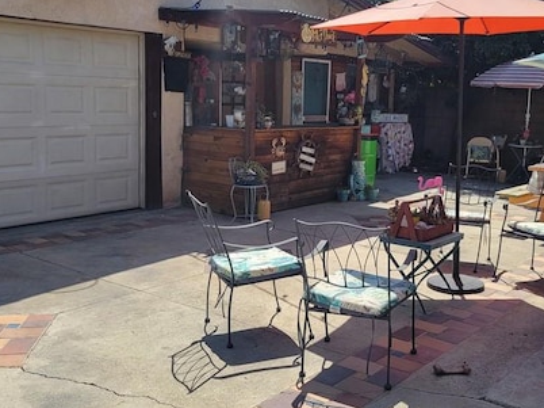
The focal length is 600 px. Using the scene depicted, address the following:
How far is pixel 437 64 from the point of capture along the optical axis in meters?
12.7

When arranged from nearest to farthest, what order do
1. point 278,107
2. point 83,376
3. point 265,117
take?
1. point 83,376
2. point 265,117
3. point 278,107

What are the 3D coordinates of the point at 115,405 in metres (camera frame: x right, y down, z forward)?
(-0.79, 1.03, 3.26)

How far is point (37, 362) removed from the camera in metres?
3.76

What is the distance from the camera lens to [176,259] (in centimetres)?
595

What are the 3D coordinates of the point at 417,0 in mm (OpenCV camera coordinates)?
(1124, -1572, 4527)

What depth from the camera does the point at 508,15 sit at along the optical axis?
3.95 m

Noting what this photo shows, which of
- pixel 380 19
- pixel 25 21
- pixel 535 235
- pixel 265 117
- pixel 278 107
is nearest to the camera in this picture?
pixel 380 19

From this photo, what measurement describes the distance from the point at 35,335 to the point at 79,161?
3.60 metres

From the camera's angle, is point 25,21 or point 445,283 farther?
point 25,21

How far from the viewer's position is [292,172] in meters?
8.55

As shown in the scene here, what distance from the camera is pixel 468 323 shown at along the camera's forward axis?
171 inches

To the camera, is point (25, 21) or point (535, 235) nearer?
point (535, 235)

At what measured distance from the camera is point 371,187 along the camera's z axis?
31.2ft

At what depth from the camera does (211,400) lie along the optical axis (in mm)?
3294

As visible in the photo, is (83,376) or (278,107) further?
(278,107)

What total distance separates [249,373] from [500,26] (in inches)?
155

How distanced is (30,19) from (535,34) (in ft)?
31.1

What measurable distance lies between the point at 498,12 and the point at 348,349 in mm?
2489

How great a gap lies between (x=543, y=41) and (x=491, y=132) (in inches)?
82.7

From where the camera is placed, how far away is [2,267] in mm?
5602

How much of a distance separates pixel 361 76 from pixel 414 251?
228 inches

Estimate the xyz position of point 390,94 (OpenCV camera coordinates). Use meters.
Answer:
(2.63, -2.43, 13.13)
